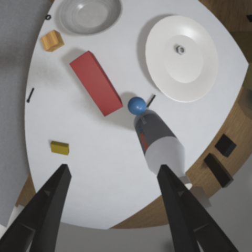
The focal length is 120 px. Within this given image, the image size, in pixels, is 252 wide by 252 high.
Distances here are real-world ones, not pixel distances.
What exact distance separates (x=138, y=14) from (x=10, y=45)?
0.589 metres

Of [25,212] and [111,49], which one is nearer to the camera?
[25,212]

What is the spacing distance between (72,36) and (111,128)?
0.772 feet

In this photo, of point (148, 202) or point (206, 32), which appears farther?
point (148, 202)

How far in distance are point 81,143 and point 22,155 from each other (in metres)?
0.934

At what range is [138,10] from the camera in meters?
0.161

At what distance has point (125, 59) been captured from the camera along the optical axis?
21.5cm

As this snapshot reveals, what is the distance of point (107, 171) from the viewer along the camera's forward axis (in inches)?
14.48

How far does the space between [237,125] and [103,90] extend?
7.441 feet

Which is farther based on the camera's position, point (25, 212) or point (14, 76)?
point (14, 76)

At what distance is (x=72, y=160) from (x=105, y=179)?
0.139 meters

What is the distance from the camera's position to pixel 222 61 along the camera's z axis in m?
0.226

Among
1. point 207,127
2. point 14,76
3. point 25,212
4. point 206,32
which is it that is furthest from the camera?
point 14,76

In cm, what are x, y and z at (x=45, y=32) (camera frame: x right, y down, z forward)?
(-17.0, -20.6, 15.4)

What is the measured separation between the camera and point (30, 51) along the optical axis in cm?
43.2

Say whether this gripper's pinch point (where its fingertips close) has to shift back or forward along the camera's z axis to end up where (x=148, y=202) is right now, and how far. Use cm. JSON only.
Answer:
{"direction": "forward", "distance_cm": 44.9}

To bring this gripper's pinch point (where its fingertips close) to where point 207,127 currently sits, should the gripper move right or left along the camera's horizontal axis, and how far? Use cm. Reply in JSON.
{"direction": "right", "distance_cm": 28.2}

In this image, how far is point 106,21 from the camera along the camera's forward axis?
0.539 ft

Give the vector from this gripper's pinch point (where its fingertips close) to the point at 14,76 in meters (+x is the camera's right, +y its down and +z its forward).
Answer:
(-0.602, -0.315, 0.302)

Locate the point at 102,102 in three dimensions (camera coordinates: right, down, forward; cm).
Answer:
(-4.2, -4.2, 20.0)

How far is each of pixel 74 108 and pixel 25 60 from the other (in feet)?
2.001

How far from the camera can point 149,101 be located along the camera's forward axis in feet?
0.877

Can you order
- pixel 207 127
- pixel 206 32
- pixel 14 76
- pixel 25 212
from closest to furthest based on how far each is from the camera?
pixel 25 212
pixel 206 32
pixel 207 127
pixel 14 76

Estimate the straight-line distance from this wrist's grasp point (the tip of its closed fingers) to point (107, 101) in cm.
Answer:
13.8

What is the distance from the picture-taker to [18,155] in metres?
0.654

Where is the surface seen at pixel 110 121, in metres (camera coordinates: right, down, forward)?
(-0.037, -0.009, 0.281)

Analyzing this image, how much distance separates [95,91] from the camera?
0.190m
